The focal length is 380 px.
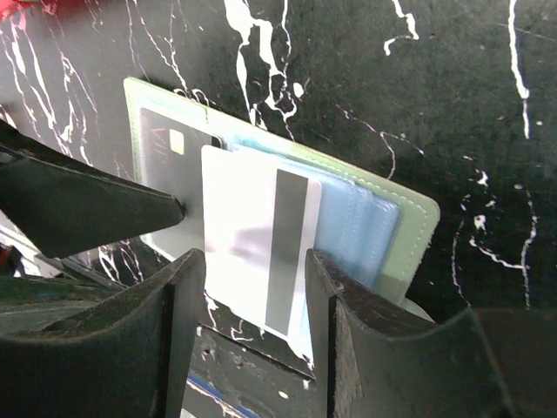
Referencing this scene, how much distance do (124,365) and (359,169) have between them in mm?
93

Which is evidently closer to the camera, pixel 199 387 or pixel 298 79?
pixel 298 79

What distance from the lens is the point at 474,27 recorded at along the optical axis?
94 millimetres

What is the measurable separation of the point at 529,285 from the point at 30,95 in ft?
1.083

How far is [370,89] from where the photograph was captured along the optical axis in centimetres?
11.7

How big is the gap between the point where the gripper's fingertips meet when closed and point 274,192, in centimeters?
2.7

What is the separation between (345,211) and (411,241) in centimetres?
2.4

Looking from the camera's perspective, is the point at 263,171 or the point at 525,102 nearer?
the point at 525,102

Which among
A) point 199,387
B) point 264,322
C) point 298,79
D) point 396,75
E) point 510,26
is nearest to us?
point 510,26

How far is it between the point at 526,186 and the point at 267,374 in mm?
183

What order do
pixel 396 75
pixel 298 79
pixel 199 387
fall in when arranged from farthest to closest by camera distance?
pixel 199 387, pixel 298 79, pixel 396 75

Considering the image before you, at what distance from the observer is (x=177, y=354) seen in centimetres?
10.5

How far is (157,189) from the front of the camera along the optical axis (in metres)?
0.200

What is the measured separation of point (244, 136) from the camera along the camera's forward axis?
6.06 inches

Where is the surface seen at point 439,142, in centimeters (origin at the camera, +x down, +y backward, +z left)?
(-1.9, -11.1, -4.7)

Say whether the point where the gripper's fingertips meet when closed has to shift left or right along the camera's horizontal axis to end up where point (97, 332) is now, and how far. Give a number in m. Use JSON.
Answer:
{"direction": "left", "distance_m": 0.021}

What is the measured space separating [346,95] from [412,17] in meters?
0.029

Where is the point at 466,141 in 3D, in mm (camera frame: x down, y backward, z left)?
(-19, -106, -53)

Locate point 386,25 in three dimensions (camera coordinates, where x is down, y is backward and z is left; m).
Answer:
(-0.052, -0.107, -0.031)

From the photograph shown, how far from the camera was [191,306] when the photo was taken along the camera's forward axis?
12.5 cm

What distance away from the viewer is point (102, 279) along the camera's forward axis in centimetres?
34.4

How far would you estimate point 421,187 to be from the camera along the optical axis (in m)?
0.119

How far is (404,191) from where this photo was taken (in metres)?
0.122

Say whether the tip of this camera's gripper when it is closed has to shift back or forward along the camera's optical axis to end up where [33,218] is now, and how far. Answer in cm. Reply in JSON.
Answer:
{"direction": "forward", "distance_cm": 2.5}

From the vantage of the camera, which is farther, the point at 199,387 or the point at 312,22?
the point at 199,387

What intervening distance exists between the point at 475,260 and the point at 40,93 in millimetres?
295

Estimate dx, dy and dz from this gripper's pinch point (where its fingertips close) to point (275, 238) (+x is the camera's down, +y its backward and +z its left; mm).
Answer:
(-7, -8, -9)
